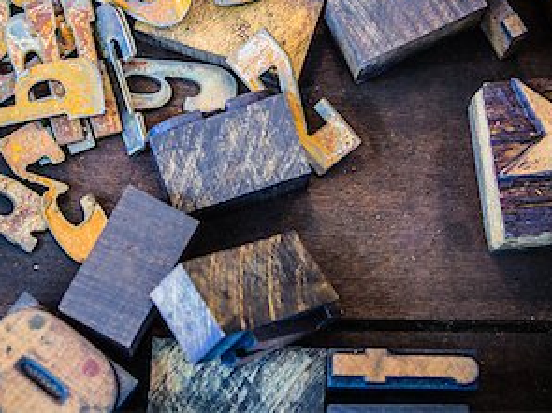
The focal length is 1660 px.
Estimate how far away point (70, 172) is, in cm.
47.8
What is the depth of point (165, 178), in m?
0.46
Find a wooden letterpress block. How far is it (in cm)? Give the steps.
Position in the image: (246, 299)
Endpoints: (163, 316), (328, 283)
Span in pixels = √((328 − 163)² + (316 − 283)²) = 168 px
Physical span ≈ 4.4 cm
Depth = focal length × physical span ÷ span in pixels = 1660 × 4.4 ÷ 168 = 43.5 cm
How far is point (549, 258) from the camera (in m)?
0.47
